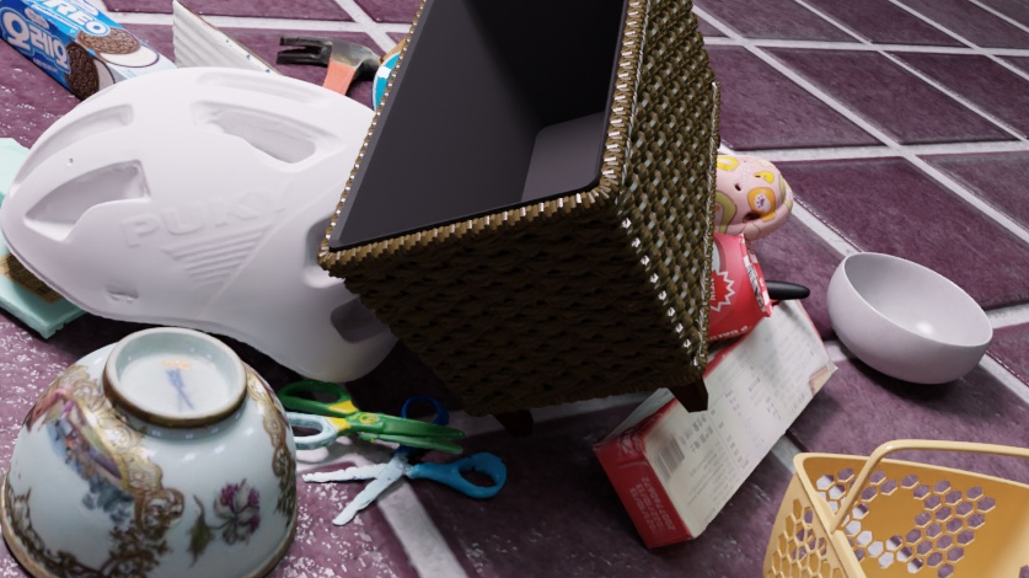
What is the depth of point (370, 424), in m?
0.687
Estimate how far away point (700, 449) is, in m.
0.771
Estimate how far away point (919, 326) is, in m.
0.932
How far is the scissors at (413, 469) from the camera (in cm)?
70.0
